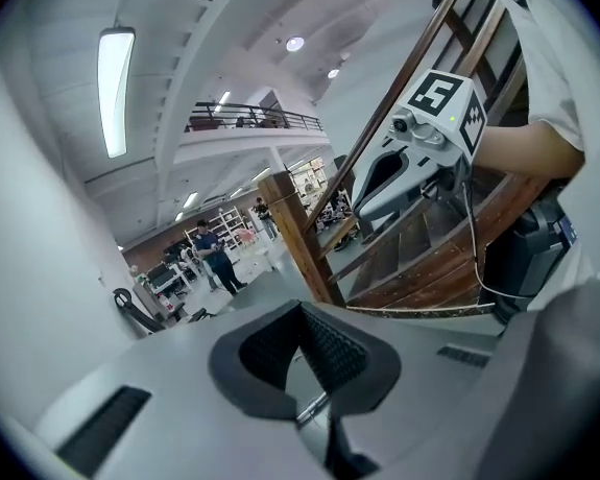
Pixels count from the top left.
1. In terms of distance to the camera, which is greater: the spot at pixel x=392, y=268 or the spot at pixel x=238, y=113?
The spot at pixel x=238, y=113.
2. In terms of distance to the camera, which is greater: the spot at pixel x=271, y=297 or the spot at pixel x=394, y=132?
The spot at pixel x=271, y=297.
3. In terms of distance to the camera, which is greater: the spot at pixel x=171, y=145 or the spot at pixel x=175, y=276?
The spot at pixel x=175, y=276.
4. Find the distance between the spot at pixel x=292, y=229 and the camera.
Around 0.96 metres.
